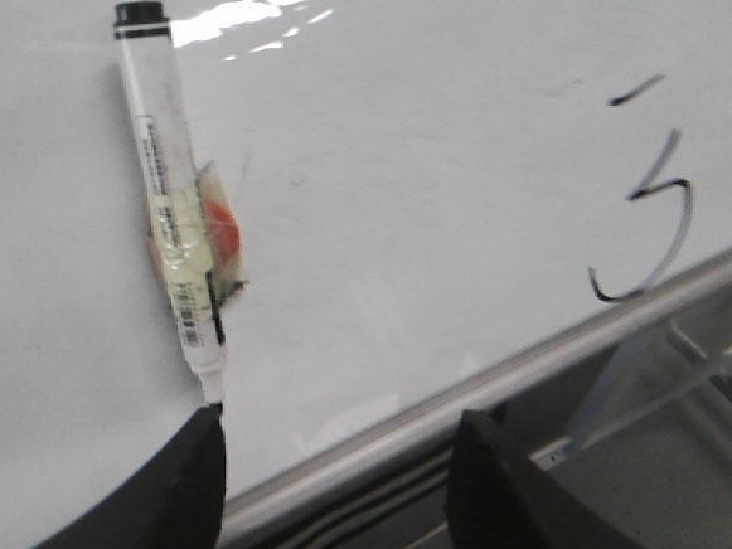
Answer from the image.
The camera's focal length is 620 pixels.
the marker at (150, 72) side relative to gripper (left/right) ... left
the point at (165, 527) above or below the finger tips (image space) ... below
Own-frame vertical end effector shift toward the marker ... up
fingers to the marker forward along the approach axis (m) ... 0.085
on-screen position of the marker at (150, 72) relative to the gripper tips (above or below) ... above
